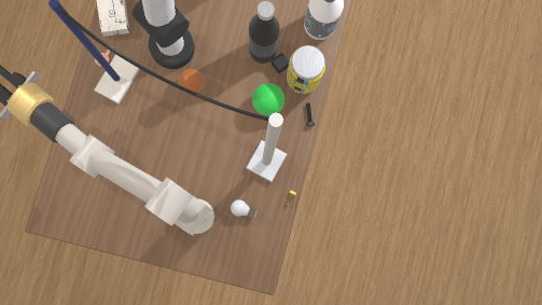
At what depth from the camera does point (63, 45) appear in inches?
79.82

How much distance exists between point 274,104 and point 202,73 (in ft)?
0.598

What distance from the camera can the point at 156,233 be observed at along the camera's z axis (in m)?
1.229

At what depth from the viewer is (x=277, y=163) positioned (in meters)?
1.244

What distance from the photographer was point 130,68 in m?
1.261

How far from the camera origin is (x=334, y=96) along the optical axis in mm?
2038

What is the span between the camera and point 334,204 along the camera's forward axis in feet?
6.511

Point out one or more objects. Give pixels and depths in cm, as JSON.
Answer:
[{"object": "jar", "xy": [305, 69], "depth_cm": 116.7}, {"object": "bottle", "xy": [323, 12], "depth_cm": 116.9}]

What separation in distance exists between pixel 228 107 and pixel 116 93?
440 millimetres

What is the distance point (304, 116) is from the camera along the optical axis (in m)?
1.276

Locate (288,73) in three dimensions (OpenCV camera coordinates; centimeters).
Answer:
(3.7, -16.3, 123.1)

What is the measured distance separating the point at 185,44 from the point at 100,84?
196mm

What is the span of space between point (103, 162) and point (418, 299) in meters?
1.297

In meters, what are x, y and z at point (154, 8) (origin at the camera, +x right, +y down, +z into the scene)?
(-0.195, -0.242, 1.015)

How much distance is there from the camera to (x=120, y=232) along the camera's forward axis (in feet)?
4.024
